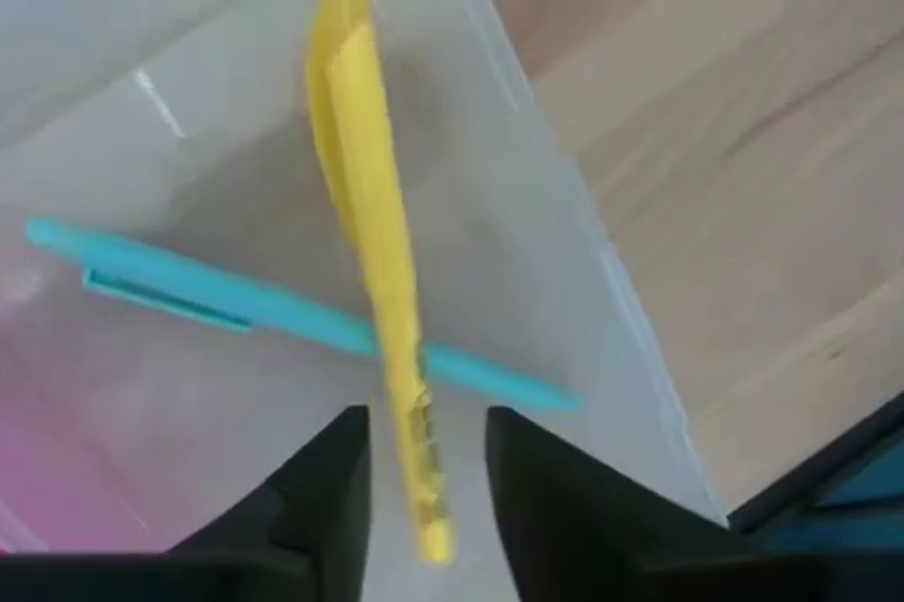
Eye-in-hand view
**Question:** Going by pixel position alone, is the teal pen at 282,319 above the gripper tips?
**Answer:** yes

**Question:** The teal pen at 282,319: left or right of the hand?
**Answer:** left

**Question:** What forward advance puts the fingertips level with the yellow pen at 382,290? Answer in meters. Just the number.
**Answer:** 0.020

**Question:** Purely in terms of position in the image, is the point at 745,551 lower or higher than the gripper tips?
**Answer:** lower

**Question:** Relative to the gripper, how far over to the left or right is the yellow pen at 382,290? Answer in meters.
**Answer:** left by 0.009

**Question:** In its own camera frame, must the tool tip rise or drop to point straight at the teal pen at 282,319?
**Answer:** up

